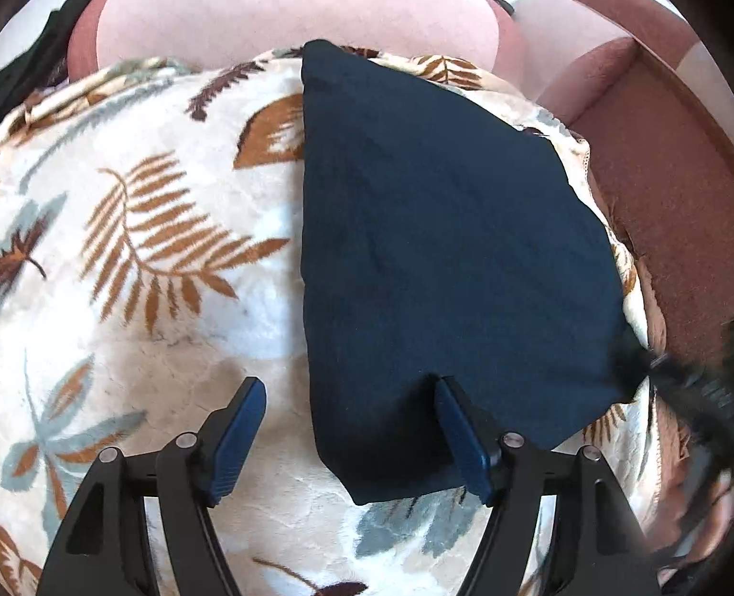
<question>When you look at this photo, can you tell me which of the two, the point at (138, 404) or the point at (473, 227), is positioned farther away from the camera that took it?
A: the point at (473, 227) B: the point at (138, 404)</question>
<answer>A: the point at (473, 227)</answer>
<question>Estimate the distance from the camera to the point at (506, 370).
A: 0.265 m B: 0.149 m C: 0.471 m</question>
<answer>B: 0.149 m</answer>
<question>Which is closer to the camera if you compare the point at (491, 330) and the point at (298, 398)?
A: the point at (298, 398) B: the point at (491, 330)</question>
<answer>A: the point at (298, 398)</answer>
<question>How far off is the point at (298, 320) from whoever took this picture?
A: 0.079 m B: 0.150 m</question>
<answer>B: 0.150 m</answer>
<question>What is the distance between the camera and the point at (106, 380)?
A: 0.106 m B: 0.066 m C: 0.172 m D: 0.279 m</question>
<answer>A: 0.106 m</answer>
